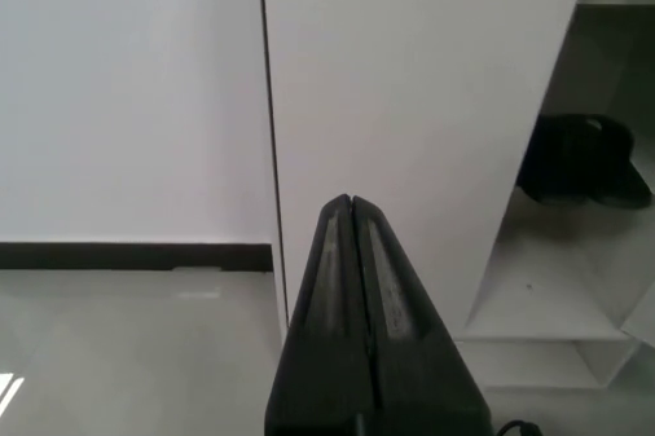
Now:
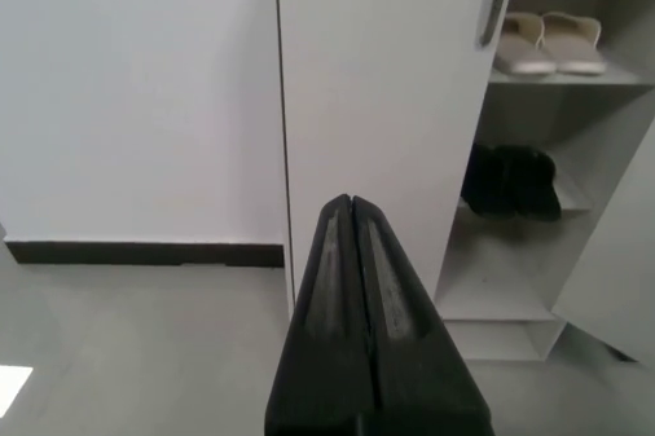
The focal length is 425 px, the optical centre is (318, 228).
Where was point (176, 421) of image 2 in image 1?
out of view
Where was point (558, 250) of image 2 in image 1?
[629, 249]
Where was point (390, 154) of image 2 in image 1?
[423, 115]
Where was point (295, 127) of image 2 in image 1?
[285, 72]
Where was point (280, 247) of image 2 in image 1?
[268, 247]
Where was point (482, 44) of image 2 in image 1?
out of view
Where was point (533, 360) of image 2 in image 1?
[591, 388]
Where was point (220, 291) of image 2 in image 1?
[201, 301]
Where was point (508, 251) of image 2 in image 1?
[554, 250]
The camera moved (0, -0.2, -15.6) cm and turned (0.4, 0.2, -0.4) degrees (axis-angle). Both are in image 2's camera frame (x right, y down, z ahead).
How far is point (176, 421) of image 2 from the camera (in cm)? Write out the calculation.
Match in image 1: out of view, so can't triangulate
Depth ≈ 66.7 cm
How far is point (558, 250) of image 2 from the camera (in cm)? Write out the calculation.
Match in image 1: (629, 249)
Lens distortion: small
Without the rotation = (629, 249) rotated by (-0.4, -0.2, 0.4) degrees = (627, 254)
Shift in x = 627 - 558 = 69 px
Pixels from centre = 627 - 318 = 309 px
Depth = (focal length × move right - pixels from centre × move ahead) / shift = (425 × 0 - 309 × (-15.6)) / 69 = (0 - (-4820.4)) / 69 = 4820.4 / 69 = 69.9 cm
